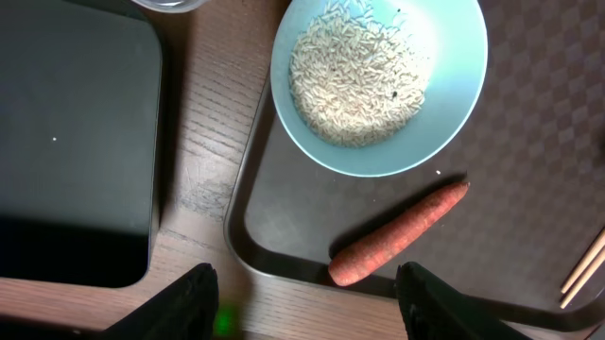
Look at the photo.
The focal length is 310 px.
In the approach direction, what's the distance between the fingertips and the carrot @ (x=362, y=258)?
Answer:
11.6 cm.
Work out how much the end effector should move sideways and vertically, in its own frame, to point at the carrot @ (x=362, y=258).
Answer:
4.6 cm to the right, 9.7 cm down.
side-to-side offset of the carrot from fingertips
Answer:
4.6 cm to the right.
